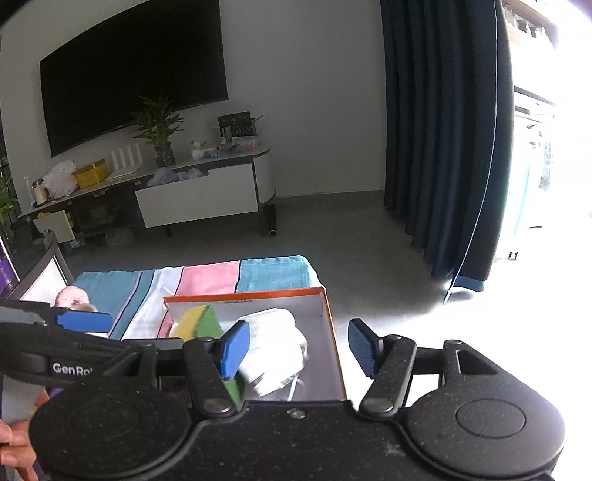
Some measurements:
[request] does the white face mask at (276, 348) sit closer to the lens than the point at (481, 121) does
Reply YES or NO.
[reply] YES
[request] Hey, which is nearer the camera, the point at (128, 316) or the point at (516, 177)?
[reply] the point at (128, 316)
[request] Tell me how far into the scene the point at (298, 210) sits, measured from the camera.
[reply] 1621 mm
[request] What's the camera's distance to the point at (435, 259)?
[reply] 1005 mm
